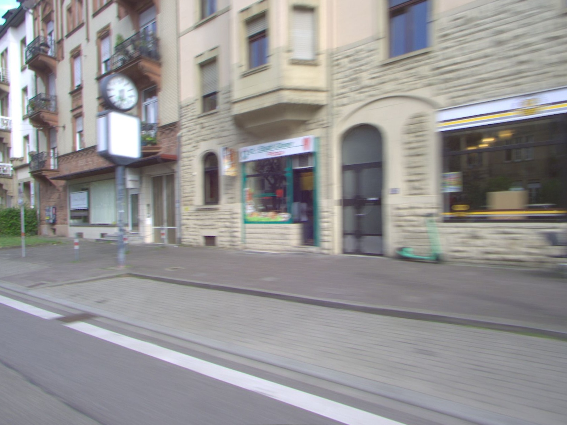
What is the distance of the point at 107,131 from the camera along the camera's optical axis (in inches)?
361

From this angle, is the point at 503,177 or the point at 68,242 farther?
the point at 68,242

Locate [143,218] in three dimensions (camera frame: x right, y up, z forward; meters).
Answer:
(-6.68, -0.27, 16.54)

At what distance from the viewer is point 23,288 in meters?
7.93

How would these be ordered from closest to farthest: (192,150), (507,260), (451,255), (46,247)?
(507,260)
(451,255)
(192,150)
(46,247)

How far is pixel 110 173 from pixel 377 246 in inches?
593

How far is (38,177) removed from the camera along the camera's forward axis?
23388 millimetres

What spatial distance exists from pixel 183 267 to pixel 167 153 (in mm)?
7747

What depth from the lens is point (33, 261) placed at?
11352 mm

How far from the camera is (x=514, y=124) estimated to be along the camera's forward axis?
299 inches

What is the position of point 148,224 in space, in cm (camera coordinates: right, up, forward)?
(-644, -53, 1651)

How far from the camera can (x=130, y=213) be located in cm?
1840

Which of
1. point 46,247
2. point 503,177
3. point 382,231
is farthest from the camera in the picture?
point 46,247

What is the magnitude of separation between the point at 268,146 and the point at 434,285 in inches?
276

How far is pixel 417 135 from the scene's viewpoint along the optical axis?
29.0ft

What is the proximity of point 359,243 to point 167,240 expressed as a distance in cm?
955

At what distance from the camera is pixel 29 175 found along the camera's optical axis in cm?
2559

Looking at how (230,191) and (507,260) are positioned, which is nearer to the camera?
(507,260)

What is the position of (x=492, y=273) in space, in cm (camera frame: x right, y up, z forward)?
(431, -121, 718)

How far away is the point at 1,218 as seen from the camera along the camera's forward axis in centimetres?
2266

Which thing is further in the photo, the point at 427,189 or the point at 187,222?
the point at 187,222

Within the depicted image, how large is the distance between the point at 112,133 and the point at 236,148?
442 centimetres

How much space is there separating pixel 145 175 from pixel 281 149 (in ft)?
27.3
